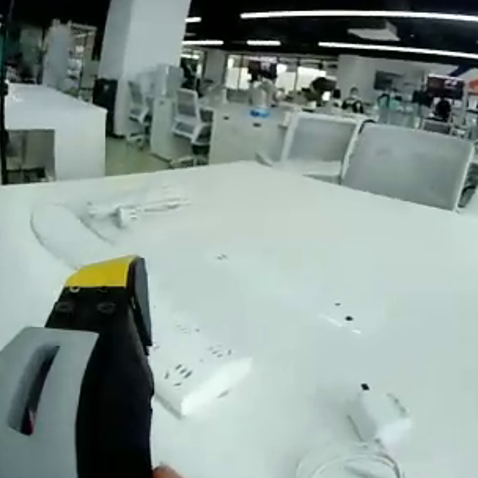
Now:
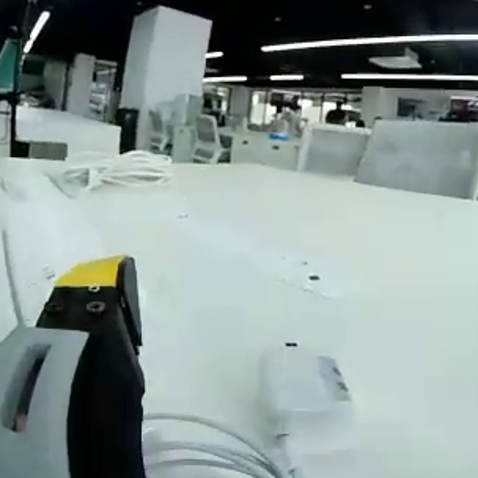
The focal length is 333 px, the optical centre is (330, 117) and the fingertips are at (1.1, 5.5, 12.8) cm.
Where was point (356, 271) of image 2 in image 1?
[375, 301]
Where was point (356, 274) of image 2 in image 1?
[376, 305]
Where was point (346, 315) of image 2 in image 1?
[377, 348]
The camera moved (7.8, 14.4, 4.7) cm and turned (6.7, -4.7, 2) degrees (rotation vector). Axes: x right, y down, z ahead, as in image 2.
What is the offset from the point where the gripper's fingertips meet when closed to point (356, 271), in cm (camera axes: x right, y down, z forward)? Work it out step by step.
Match in image 1: (375, 301)
Lens distortion: too large to triangulate
Depth ≈ 32.1 cm
Right of the camera ≈ 2.7 cm
Down from the camera ≈ 16.1 cm
From the fingertips = (right, down, depth) − fingertips = (2.7, 16.1, 32.1) − (1.1, 5.5, 12.8) = (1.6, 10.6, 19.3) cm
Would closing now pinch that exact spot? no
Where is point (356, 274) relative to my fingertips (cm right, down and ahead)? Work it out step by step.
Match in image 1: (376, 305)
Lens distortion: too large to triangulate
Depth ≈ 31.2 cm
Right of the camera ≈ 2.6 cm
Down from the camera ≈ 16.0 cm
From the fingertips = (right, down, depth) − fingertips = (2.6, 16.0, 31.2) − (1.1, 5.5, 12.8) = (1.5, 10.5, 18.4) cm
Would closing now pinch that exact spot? no
